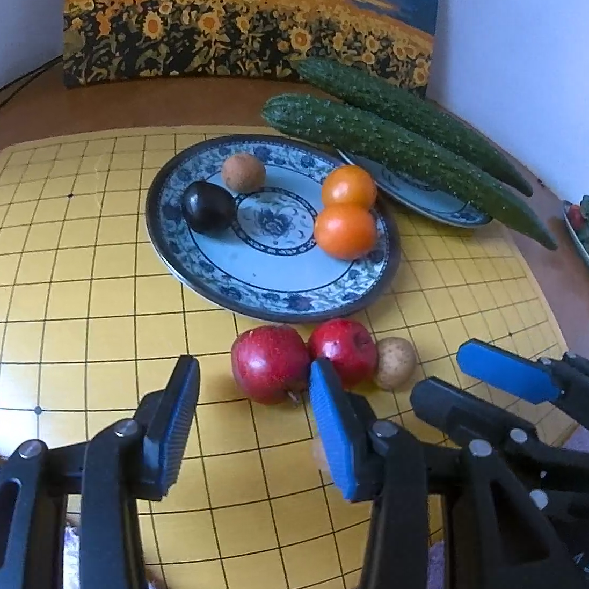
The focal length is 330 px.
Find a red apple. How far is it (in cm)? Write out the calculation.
Pixel: (270, 358)
Edge pixels: (233, 376), (307, 351)
Apparent size = √((307 - 233)² + (376 - 351)²) = 78 px
Real size ≈ 2.9 cm
Depth = focal length · real size / apparent size = 330 · 2.9 / 78 = 12.3 cm
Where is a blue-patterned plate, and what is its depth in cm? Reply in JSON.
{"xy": [264, 269], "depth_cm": 16.8}
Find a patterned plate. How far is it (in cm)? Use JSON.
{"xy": [434, 203], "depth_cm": 23.0}
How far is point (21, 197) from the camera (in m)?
0.176
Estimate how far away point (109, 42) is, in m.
0.261
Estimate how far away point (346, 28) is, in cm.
30.9
